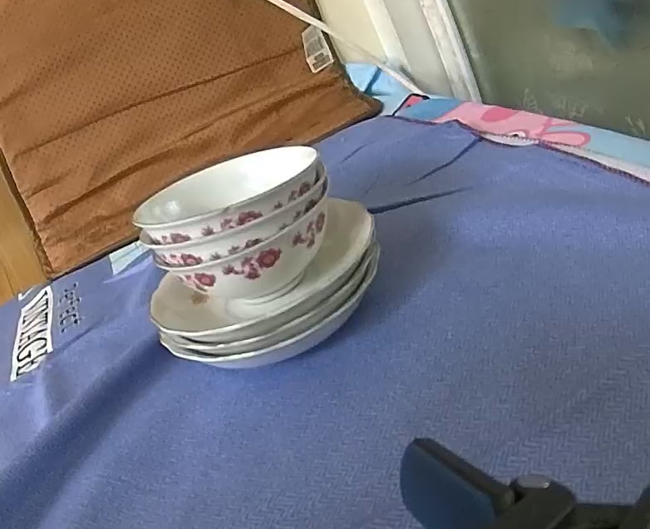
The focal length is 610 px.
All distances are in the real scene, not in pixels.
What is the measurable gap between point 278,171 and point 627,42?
375 millimetres

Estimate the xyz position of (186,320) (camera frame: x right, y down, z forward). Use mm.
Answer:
(-64, 26, 282)

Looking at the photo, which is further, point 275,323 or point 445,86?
point 445,86

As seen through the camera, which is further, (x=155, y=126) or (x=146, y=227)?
(x=155, y=126)

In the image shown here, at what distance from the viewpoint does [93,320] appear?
0.41 metres

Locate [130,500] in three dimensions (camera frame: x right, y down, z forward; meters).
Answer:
(-0.077, 0.097, 0.232)

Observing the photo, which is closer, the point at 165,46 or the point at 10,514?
the point at 10,514

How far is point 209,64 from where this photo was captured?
624 mm

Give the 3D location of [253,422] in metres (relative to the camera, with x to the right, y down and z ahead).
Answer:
(-0.029, 0.066, 0.253)

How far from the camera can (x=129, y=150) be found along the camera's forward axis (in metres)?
0.61

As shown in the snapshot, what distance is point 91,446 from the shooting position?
27.0 centimetres

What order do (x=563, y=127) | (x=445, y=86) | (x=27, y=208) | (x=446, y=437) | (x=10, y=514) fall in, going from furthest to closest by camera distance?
(x=445, y=86) → (x=27, y=208) → (x=563, y=127) → (x=10, y=514) → (x=446, y=437)

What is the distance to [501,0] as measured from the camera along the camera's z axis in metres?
0.59

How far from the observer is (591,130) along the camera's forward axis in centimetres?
37.6

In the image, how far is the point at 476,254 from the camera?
30.1cm

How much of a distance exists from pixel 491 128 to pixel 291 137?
257mm

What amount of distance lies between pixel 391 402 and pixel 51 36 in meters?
0.51

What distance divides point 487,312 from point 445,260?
0.167 ft

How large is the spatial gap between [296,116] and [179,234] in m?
0.43

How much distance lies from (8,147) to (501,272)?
505mm

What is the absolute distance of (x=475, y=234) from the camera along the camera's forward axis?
0.32m

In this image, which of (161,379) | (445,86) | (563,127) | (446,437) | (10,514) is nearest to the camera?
(446,437)

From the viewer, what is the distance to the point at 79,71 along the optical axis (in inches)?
22.35
